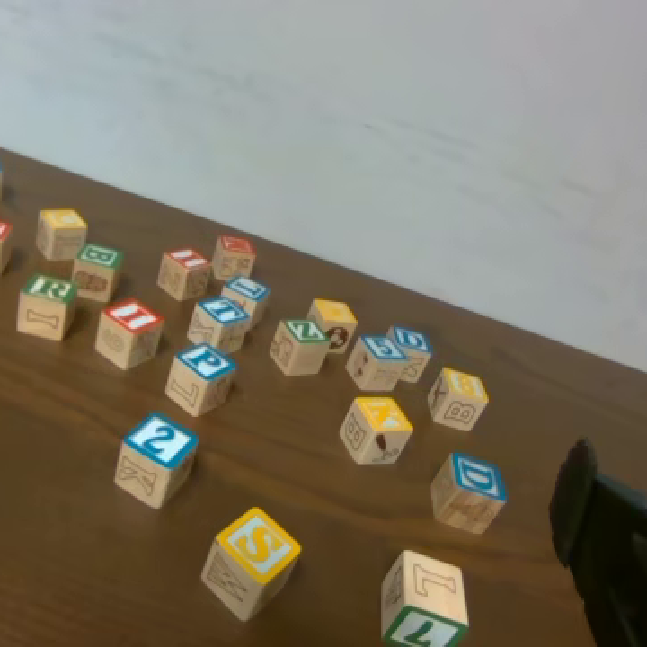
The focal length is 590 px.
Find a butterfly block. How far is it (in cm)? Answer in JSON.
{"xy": [469, 496], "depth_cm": 33.2}
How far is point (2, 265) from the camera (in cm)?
43.0
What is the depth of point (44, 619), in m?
0.236
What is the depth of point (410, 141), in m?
0.547
